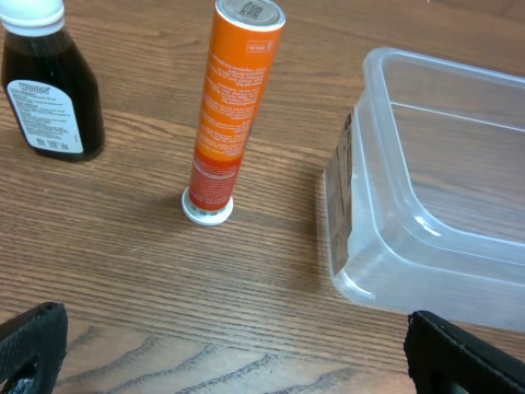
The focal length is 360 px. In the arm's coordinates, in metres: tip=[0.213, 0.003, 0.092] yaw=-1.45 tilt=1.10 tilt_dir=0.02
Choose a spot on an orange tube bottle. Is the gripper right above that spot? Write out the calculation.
Orange tube bottle: at (249, 20)
Going straight down, the gripper lands at: (192, 385)
Error right in the image ≈ 0.000 m
Error up in the image ≈ 0.099 m
Image right, in the arm's axes = (cos(yaw), sin(yaw)) = (cos(-1.45), sin(-1.45)) = (0.121, -0.993)
Image up, in the arm's axes = (-sin(yaw), cos(yaw)) = (0.993, 0.121)
Move = error right × image right + error up × image up = 0.000 × (0.121, -0.993) + 0.099 × (0.993, 0.121) = (0.098, 0.012) m
New position = tip + move = (0.213, 0.003) + (0.098, 0.012) = (0.311, 0.015) m
Length of the move = √(0.098² + 0.012²) = 0.099 m
Lined up (within 0.02 m)? 0.099 ≥ 0.02, so no
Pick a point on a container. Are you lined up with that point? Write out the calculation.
Container: at (456, 189)
Going straight down, the gripper lands at: (192, 385)
Error right in the image ≈ 0.211 m
Error up in the image ≈ 0.154 m
Image right, in the arm's axes = (cos(yaw), sin(yaw)) = (cos(-1.45), sin(-1.45)) = (0.121, -0.993)
Image up, in the arm's axes = (-sin(yaw), cos(yaw)) = (0.993, 0.121)
Move = error right × image right + error up × image up = 0.211 × (0.121, -0.993) + 0.154 × (0.993, 0.121) = (0.178, -0.191) m
New position = tip + move = (0.213, 0.003) + (0.178, -0.191) = (0.391, -0.188) m
Length of the move = √(0.178² + (-0.191)²) = 0.261 m
Lined up (within 0.02 m)? 0.261 ≥ 0.02, so no
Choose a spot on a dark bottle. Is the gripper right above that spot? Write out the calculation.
Dark bottle: at (48, 78)
Going straight down, the gripper lands at: (192, 385)
Error right in the image ≈ -0.094 m
Error up in the image ≈ 0.131 m
Image right, in the arm's axes = (cos(yaw), sin(yaw)) = (cos(-1.45), sin(-1.45)) = (0.121, -0.993)
Image up, in the arm's axes = (-sin(yaw), cos(yaw)) = (0.993, 0.121)
Move = error right × image right + error up × image up = -0.094 × (0.121, -0.993) + 0.131 × (0.993, 0.121) = (0.119, 0.109) m
New position = tip + move = (0.213, 0.003) + (0.119, 0.109) = (0.332, 0.112) m
Length of the move = √(0.119² + 0.109²) = 0.161 m
Lined up (within 0.02 m)? 0.161 ≥ 0.02, so no
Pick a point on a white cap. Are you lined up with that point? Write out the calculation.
White cap: at (31, 16)
Going straight down, the gripper lands at: (192, 385)
Error right in the image ≈ -0.095 m
Error up in the image ≈ 0.134 m
Image right, in the arm's axes = (cos(yaw), sin(yaw)) = (cos(-1.45), sin(-1.45)) = (0.121, -0.993)
Image up, in the arm's axes = (-sin(yaw), cos(yaw)) = (0.993, 0.121)
Move = error right × image right + error up × image up = -0.095 × (0.121, -0.993) + 0.134 × (0.993, 0.121) = (0.122, 0.111) m
New position = tip + move = (0.213, 0.003) + (0.122, 0.111) = (0.335, 0.114) m
Length of the move = √(0.122² + 0.111²) = 0.165 m
Lined up (within 0.02 m)? 0.165 ≥ 0.02, so no
